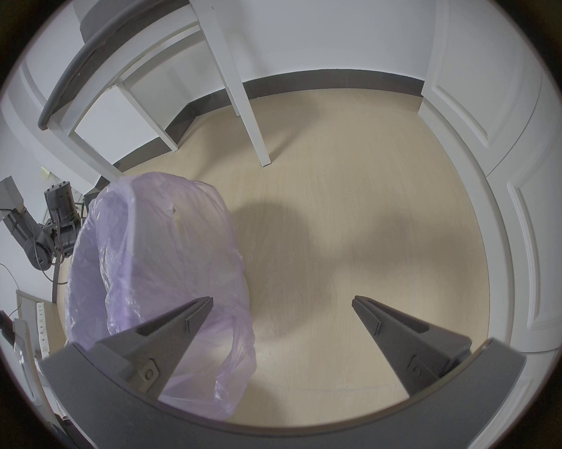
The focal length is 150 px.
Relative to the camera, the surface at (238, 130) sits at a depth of 49.9 cm.
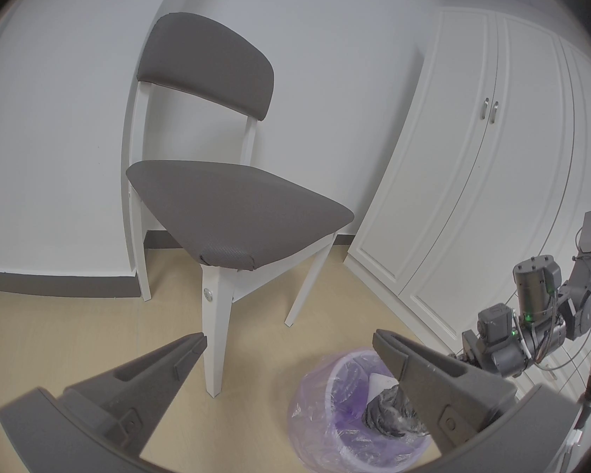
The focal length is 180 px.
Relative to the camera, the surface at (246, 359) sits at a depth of 43.6 cm.
